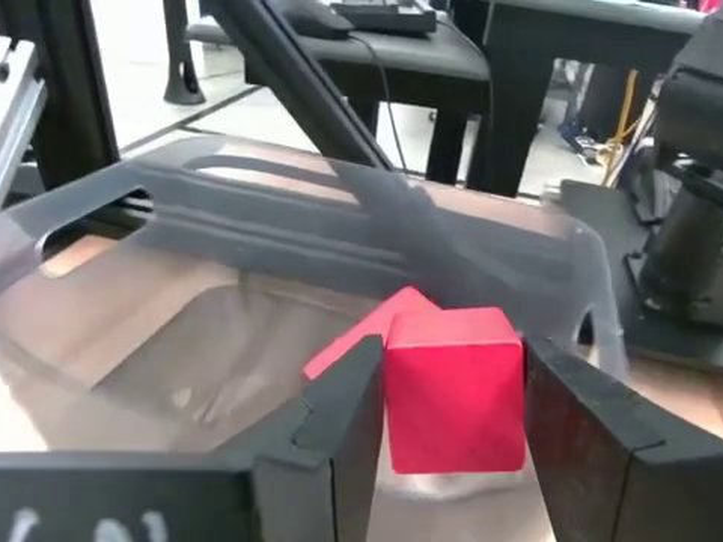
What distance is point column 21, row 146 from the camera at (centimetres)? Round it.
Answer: 25 cm.
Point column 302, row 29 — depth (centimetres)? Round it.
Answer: 56 cm.
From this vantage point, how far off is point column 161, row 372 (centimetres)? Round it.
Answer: 22 cm.
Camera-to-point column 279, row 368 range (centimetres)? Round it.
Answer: 23 cm.
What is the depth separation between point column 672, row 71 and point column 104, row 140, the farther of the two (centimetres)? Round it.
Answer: 7 cm.
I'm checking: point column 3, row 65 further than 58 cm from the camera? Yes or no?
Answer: No.
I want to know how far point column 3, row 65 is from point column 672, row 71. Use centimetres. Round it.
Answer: 32 cm.
